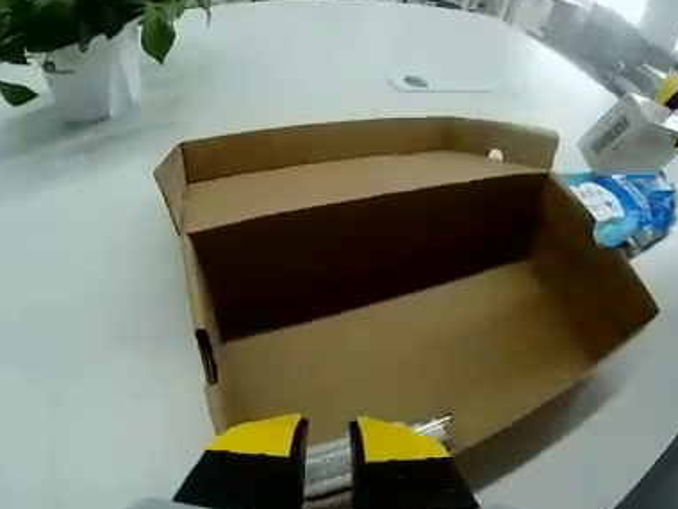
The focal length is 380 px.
* **the spot at pixel (491, 443) → the open shoe box seen at (411, 297) length (cm):** 13.0
* **camera range to the potted plant seen at (82, 2) (cm):** 25.7
* **the spot at pixel (302, 274) to the potted plant seen at (82, 2) straight line (cm):** 36.6
* **the open shoe box seen at (411, 297) observed depth (cm):** 29.3
